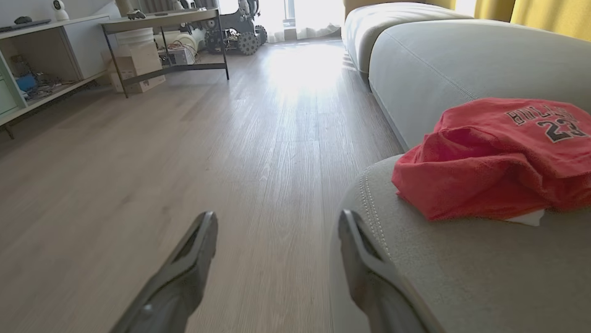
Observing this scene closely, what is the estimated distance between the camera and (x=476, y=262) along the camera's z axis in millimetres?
258

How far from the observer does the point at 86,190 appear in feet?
3.50

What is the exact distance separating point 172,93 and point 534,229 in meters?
2.17

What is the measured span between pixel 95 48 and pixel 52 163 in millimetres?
1038

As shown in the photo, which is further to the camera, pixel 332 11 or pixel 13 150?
pixel 332 11

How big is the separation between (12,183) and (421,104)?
1542 mm

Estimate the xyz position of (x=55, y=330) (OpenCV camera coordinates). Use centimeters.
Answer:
(-50.4, 34.5, 59.7)

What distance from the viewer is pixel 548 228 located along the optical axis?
0.890 feet

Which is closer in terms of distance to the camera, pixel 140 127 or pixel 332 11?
pixel 140 127

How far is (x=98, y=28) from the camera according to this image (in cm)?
196.4

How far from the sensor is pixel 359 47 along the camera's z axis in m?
1.74

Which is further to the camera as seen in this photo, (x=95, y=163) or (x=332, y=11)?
(x=332, y=11)

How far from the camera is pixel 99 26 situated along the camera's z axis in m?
1.97

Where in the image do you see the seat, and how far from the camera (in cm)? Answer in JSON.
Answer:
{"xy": [530, 295], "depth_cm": 22.7}

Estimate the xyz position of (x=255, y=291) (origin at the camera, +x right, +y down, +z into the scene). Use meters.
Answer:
(-0.088, 0.272, 0.661)

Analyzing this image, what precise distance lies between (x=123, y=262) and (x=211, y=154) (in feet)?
1.90

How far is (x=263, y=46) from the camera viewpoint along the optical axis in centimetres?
341.2

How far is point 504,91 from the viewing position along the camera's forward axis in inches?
23.59
